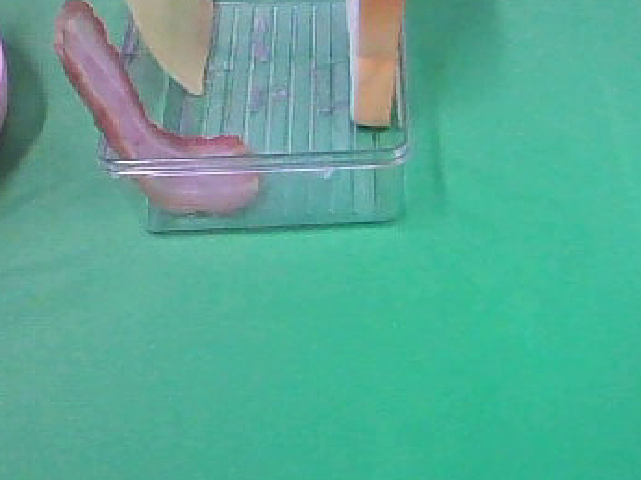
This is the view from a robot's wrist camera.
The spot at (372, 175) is 2.5 cm above the table.
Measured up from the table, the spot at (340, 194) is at 1.6 cm.
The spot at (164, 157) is 4.3 cm above the table.
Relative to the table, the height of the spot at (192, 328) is 0.0 cm.
